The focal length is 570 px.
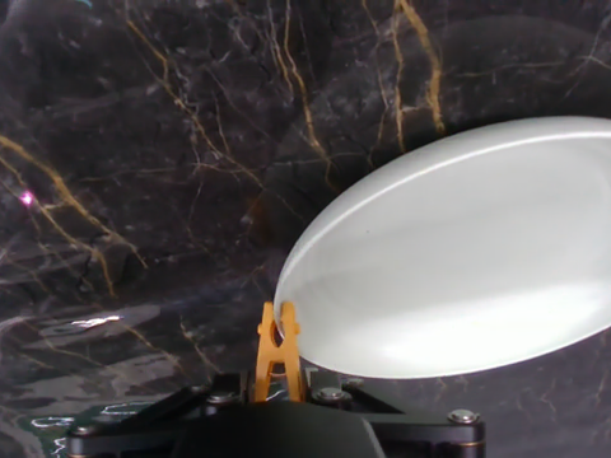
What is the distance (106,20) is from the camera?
0.169 meters

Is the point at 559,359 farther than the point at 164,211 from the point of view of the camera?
Yes

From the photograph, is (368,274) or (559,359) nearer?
(368,274)

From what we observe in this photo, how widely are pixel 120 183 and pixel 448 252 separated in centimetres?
14.9

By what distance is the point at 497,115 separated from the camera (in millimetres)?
221

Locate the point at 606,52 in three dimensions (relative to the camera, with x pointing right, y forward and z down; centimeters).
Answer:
(10.5, 20.4, -6.1)

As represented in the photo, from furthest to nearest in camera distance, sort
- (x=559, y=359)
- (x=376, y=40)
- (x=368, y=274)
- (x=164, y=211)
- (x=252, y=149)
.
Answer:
(x=559, y=359) → (x=368, y=274) → (x=164, y=211) → (x=252, y=149) → (x=376, y=40)

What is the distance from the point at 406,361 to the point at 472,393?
0.595 ft

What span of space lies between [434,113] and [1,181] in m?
0.166

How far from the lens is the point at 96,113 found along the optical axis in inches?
7.72

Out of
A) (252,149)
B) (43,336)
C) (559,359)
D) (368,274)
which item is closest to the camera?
(252,149)

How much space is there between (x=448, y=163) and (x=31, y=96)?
0.459 ft

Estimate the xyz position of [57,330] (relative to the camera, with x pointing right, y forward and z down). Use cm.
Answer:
(-13.4, 30.9, 5.5)

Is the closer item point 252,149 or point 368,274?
point 252,149

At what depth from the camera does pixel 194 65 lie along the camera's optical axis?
0.608 ft

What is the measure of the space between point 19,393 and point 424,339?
10.12 inches

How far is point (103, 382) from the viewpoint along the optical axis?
1.210 ft

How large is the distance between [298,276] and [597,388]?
35.9 centimetres

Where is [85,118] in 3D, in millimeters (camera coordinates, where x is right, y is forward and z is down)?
(-76, 197, -38)

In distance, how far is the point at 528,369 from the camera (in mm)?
439

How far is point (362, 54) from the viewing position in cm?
19.1

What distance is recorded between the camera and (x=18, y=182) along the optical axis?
0.712 ft

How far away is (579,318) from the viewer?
0.299 meters
